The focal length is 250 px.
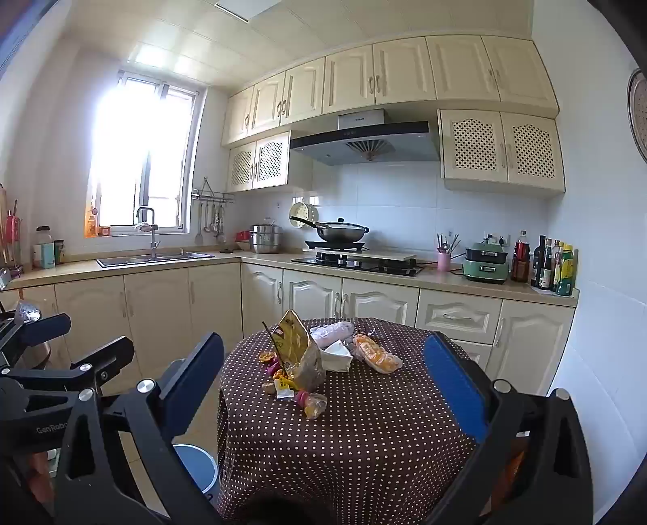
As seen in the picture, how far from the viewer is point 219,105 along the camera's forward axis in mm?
1868

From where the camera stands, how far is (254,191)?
6.794ft

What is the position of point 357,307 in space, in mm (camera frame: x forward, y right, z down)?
(1255, 180, 229)

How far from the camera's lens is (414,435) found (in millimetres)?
273

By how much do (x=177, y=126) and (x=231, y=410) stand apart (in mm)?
2293

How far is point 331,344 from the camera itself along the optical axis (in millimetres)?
534

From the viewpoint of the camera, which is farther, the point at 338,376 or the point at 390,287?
the point at 390,287

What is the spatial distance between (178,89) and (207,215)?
1263 millimetres

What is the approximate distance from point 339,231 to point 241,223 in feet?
3.946

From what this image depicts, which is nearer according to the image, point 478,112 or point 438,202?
point 478,112

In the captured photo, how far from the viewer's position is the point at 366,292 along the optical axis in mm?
1220

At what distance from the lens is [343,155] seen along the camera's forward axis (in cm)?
161.5

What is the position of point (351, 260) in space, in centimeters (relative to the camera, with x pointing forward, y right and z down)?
(140.6, 16.5, -1.6)

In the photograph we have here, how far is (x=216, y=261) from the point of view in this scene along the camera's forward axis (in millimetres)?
1523

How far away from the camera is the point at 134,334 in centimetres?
103.7

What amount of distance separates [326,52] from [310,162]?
93.8 centimetres

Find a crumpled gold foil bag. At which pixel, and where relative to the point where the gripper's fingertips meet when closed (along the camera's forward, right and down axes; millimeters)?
(297, 347), offset (288, -43, 112)

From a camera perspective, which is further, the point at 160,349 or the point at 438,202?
the point at 438,202
